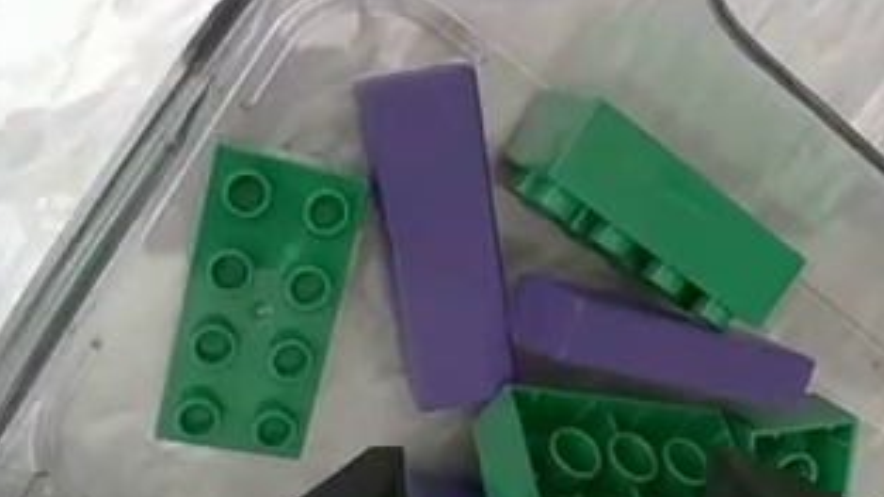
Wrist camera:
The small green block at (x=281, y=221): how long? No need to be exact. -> About 6 cm
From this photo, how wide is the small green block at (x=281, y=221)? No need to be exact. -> About 3 cm
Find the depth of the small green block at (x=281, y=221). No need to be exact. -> About 19 cm
